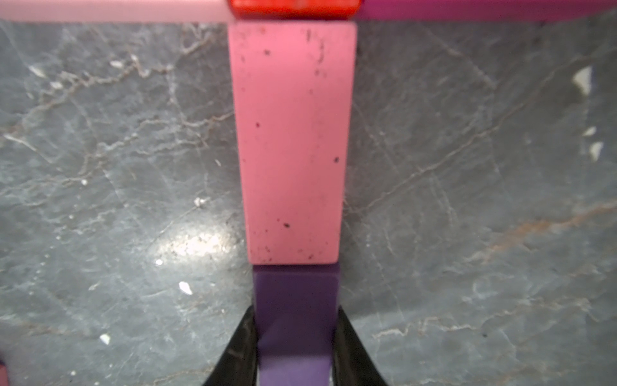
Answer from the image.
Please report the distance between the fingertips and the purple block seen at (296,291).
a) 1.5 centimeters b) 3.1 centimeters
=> b) 3.1 centimeters
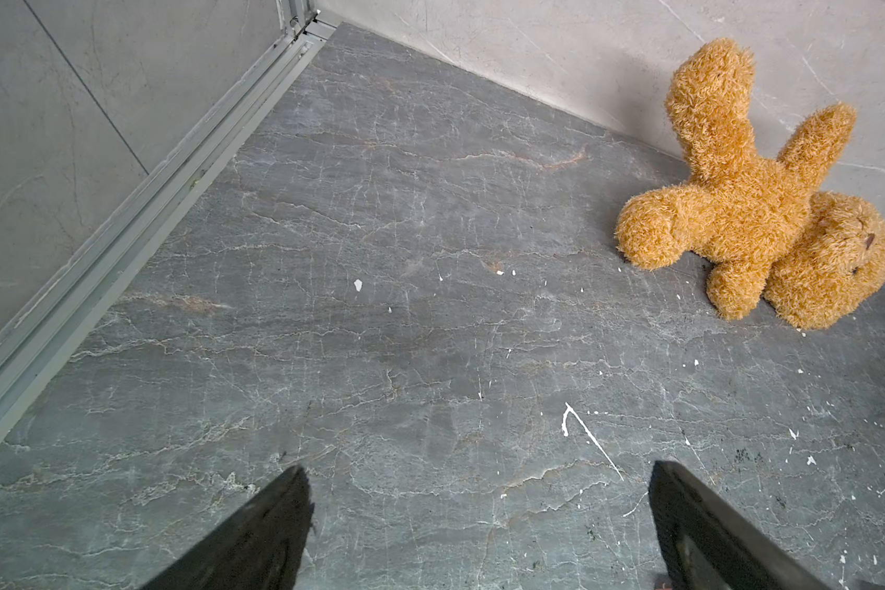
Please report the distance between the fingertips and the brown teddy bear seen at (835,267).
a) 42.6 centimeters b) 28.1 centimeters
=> a) 42.6 centimeters
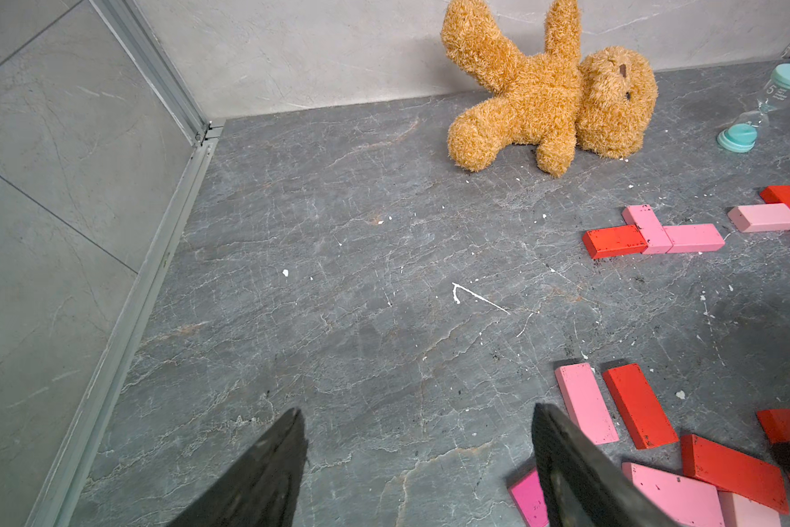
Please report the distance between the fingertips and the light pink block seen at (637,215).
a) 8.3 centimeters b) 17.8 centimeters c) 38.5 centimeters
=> c) 38.5 centimeters
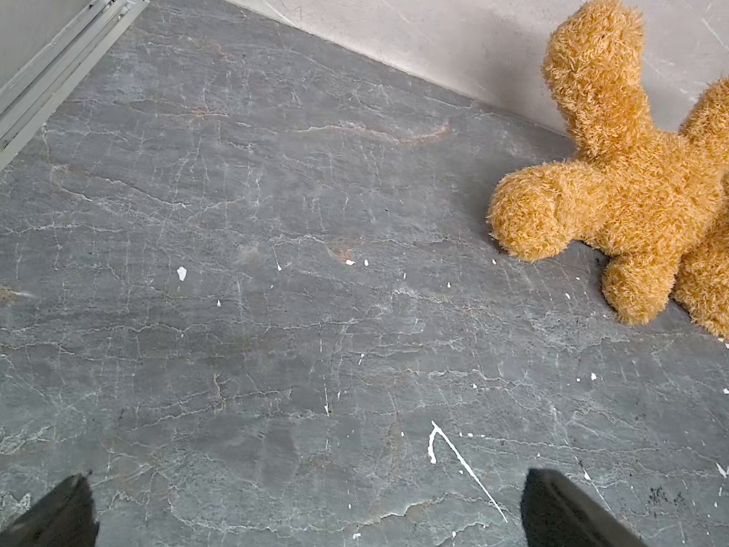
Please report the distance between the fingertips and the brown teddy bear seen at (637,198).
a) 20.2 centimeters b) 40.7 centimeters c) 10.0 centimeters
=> b) 40.7 centimeters
